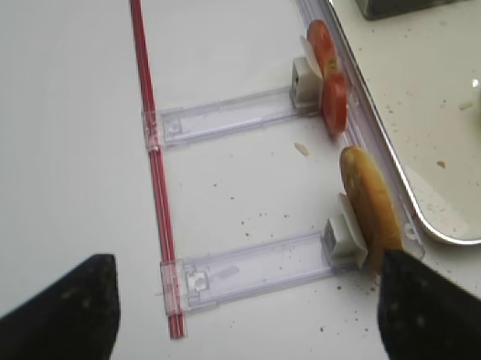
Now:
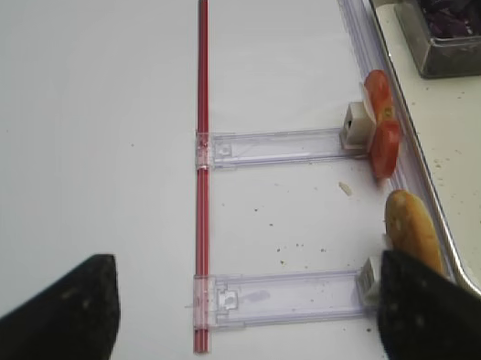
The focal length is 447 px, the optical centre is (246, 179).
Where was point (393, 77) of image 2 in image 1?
[336, 23]
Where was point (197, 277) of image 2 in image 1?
[163, 263]
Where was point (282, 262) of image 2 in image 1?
[247, 234]
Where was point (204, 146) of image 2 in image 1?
[152, 126]
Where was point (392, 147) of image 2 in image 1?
[340, 101]
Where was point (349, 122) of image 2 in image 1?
[296, 80]
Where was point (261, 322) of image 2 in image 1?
[233, 298]
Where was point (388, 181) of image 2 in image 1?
[342, 135]
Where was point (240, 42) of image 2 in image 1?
[174, 7]
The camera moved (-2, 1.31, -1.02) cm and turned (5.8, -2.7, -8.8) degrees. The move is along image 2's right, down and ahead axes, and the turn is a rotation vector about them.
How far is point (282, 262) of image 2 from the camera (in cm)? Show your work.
Same point in image 1: (247, 234)
Lens distortion: small
Corrected for the turn = (247, 234) rotated by (-5.8, 2.7, 8.8) degrees = (256, 282)
Parallax in x = 256 - 282 = -26 px
Pixels from centre = 256 - 246 = 10 px
Depth = (focal length * move right - pixels from centre * move ahead) / parallax = (447 * (-2) - 10 * (-1.02)) / (-26) = (-894 - (-10.2)) / (-26) = -883.8 / (-26) = 34.0 cm
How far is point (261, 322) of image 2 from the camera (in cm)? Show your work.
Same point in image 1: (233, 298)
Lens distortion: small
Corrected for the turn = (233, 298) rotated by (-5.8, 2.7, 8.8) degrees = (232, 346)
Parallax in x = 232 - 261 = -29 px
Pixels from centre = 232 - 246 = -14 px
Depth = (focal length * move right - pixels from centre * move ahead) / parallax = (447 * (-2) - (-14) * (-1.02)) / (-29) = (-894 - 14.28) / (-29) = -908.28 / (-29) = 31.3 cm
